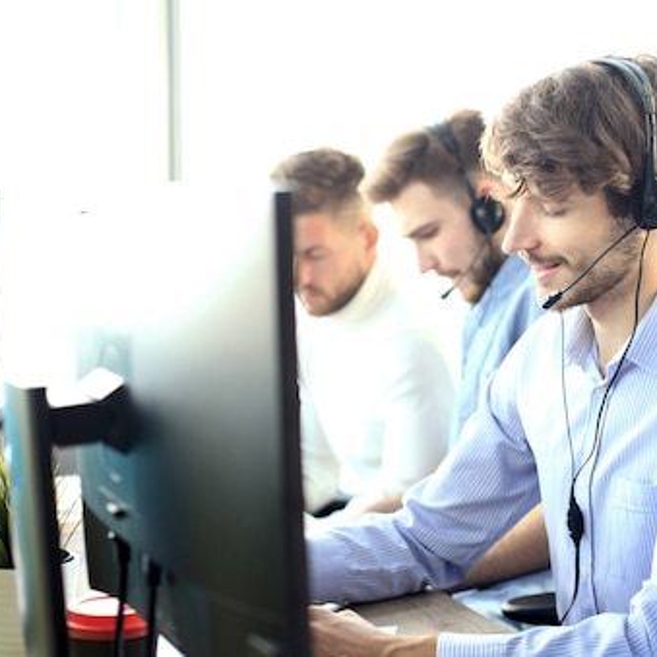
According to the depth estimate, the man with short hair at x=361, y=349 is 317 cm from the camera.
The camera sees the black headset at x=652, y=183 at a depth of 223 cm.
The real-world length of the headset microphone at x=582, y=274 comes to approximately 14 cm.
